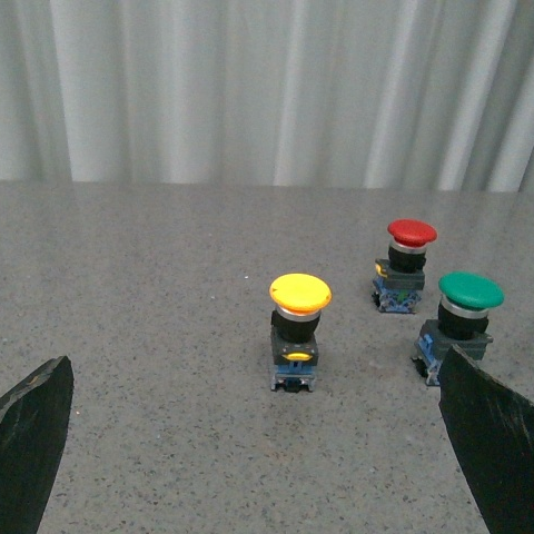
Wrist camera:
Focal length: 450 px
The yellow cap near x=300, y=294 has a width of 3.8 cm.
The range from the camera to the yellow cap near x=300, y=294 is 28.2 cm.
